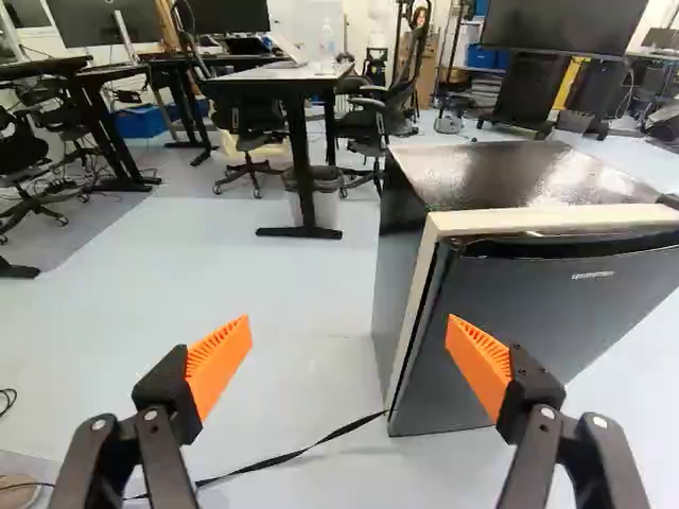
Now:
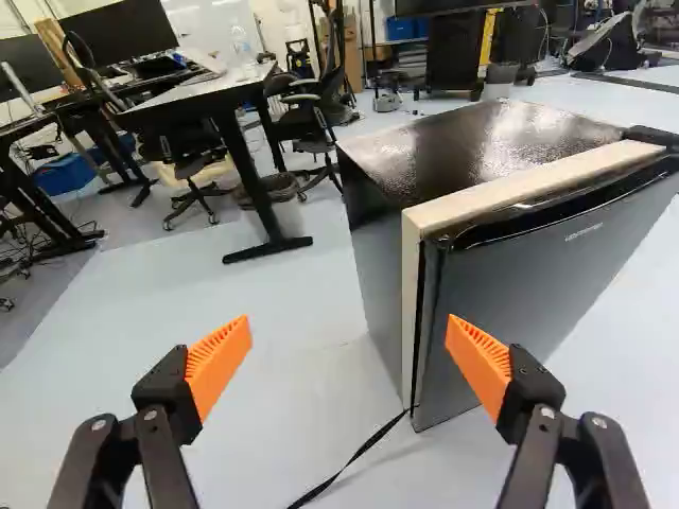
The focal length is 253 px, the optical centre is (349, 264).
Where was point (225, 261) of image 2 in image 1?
[258, 233]
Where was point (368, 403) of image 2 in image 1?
[352, 396]
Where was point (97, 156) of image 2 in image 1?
[172, 112]
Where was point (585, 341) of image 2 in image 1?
[584, 403]
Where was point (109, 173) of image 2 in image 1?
[179, 130]
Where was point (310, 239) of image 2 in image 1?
[340, 233]
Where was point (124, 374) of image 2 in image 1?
[145, 307]
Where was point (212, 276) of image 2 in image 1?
[242, 245]
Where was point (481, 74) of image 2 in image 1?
[551, 118]
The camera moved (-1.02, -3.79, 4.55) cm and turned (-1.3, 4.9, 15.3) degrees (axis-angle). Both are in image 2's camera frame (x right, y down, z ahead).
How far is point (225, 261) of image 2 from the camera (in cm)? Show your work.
Match in image 1: (258, 233)
Lens distortion: small
With the camera's turn undone = (258, 233) rotated by (1.3, -4.9, -15.3) degrees = (227, 255)
Shift in y = 255 - 261 = -6 px, too small to triangulate
Estimated depth: about 155.9 cm
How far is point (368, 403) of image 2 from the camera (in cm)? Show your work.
Match in image 1: (352, 396)
Lens distortion: small
With the camera's turn undone = (352, 396) rotated by (1.3, -4.9, -15.3) degrees = (364, 386)
Shift in y = 386 - 403 = -17 px
Pixels from centre = 386 - 264 = 122 px
Depth = (focal length * move down - pixels from centre * move ahead) / shift = (253 * (-3.79) - 122 * 4.55) / (-17) = (-958.87 - 555.1) / (-17) = -1513.97 / (-17) = 89.1 cm
